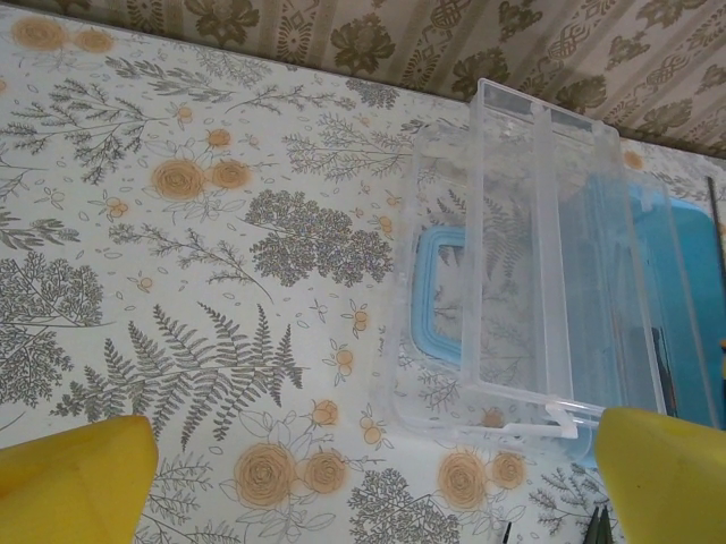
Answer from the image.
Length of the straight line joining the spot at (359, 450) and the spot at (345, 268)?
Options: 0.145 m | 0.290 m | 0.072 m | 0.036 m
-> 0.145 m
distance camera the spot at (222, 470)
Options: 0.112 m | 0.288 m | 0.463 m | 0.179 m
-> 0.288 m
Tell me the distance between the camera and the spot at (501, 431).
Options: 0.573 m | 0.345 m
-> 0.345 m
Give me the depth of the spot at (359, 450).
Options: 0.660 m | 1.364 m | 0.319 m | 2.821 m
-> 0.319 m
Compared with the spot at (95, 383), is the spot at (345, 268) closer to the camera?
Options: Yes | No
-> No
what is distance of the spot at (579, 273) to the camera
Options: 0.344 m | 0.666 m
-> 0.344 m
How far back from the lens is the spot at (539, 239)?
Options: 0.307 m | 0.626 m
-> 0.307 m
